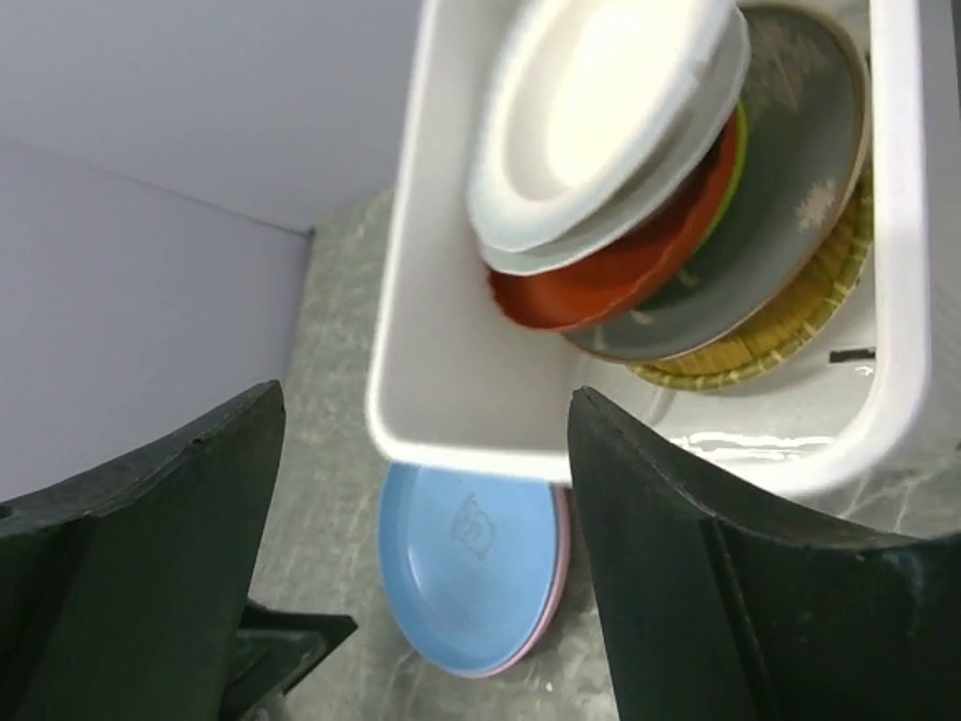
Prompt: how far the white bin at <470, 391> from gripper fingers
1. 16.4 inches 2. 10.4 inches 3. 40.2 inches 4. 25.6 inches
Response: 2.

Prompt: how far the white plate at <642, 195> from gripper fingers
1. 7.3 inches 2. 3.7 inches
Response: 1.

